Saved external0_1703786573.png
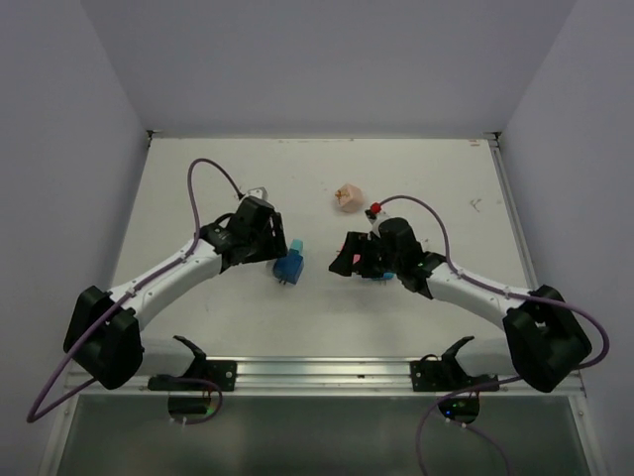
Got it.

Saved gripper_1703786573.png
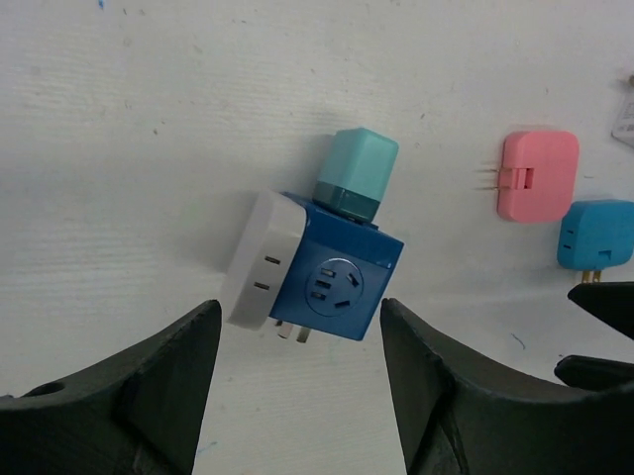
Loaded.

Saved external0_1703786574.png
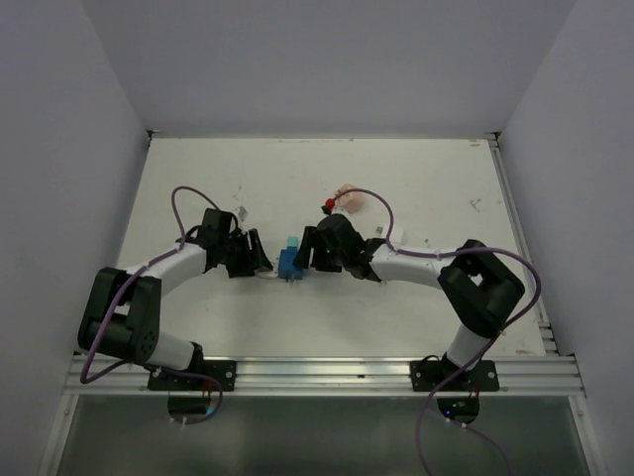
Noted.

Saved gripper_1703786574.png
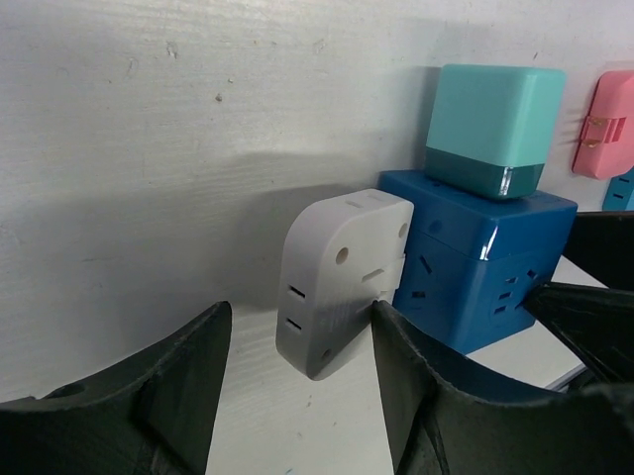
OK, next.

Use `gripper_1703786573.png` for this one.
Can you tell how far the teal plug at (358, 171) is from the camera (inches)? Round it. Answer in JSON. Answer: {"result_in": 8}
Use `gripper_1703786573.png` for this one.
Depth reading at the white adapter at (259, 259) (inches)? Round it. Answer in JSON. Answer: {"result_in": 7}
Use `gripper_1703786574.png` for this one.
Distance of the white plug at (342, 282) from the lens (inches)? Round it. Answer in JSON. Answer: {"result_in": 5}
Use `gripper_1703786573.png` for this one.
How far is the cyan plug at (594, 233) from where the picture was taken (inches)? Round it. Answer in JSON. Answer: {"result_in": 12}
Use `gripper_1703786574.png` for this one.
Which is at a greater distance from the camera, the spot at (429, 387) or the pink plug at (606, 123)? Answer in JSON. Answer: {"result": "pink plug at (606, 123)"}
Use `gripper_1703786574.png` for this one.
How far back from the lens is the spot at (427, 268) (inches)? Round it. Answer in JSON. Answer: {"result_in": 6}
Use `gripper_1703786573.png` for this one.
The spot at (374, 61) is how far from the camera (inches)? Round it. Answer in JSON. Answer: {"result_in": 9}
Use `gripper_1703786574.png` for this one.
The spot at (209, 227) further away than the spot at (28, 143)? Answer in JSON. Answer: {"result": true}
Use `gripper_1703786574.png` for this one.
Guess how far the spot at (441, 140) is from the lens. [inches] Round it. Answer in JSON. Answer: {"result_in": 6}
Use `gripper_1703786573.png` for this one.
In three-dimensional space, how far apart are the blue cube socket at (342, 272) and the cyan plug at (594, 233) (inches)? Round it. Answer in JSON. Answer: {"result_in": 9}
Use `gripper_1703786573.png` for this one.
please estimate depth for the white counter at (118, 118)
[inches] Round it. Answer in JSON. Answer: {"result_in": 8}
